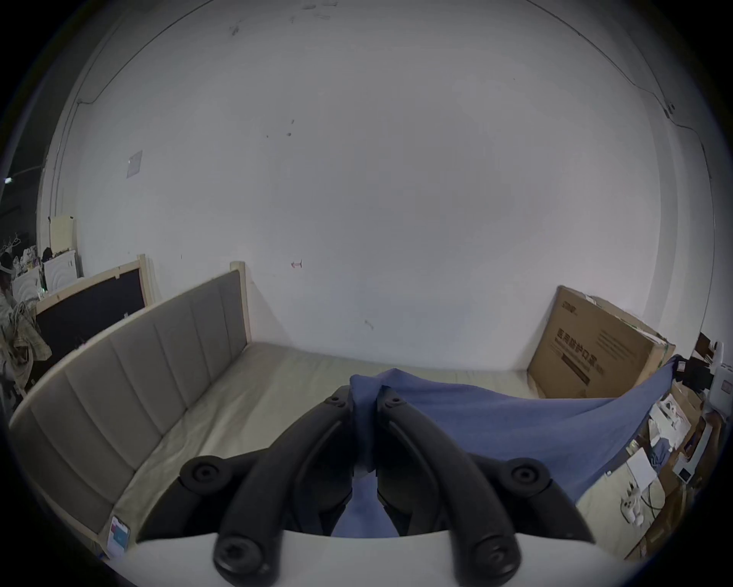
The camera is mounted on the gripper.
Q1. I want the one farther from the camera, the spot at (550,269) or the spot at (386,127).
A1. the spot at (550,269)

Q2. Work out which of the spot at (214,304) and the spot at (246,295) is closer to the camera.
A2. the spot at (214,304)

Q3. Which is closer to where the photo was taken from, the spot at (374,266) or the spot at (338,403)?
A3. the spot at (338,403)

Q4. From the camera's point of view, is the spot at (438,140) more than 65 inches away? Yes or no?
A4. no

